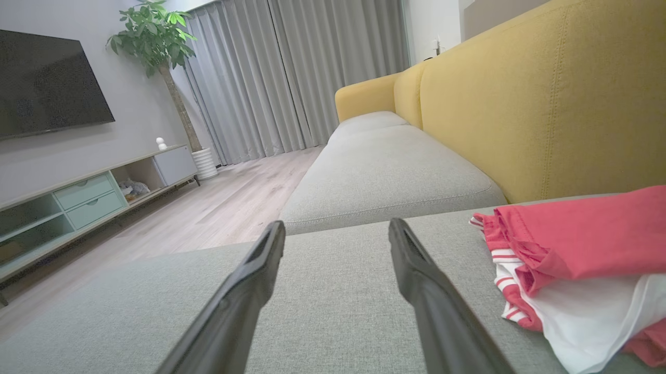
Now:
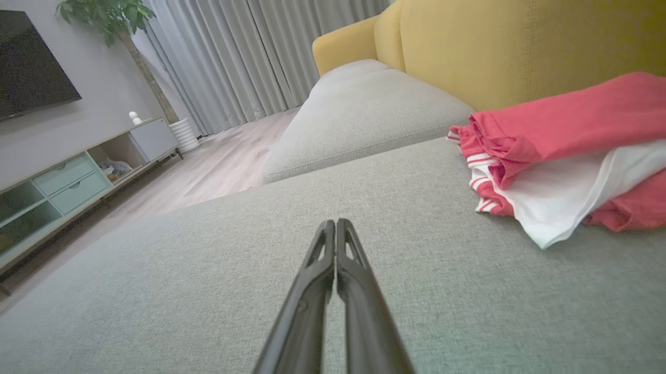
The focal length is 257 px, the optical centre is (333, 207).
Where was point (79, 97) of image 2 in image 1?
[112, 120]
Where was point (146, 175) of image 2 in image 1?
[162, 198]
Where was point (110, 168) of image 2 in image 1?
[129, 188]
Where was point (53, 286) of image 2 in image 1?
[56, 324]
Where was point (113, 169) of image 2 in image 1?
[132, 189]
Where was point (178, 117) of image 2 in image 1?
[201, 146]
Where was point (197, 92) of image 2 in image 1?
[223, 124]
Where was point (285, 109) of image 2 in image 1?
[303, 148]
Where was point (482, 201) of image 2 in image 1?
[508, 306]
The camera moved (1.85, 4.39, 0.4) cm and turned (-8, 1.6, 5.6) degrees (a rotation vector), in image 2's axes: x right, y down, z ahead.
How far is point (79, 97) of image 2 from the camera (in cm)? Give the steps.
Match in image 1: (112, 120)
Lens distortion: too large to triangulate
Depth: about 210.0 cm
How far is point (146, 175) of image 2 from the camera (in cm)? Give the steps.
Match in image 1: (162, 198)
Lens distortion: small
With the camera's turn undone = (162, 198) rotated by (8, -1.6, -5.6) degrees = (148, 179)
Disparity in y = 179 - 175 = 4 px, too small to triangulate
Depth: about 273.4 cm
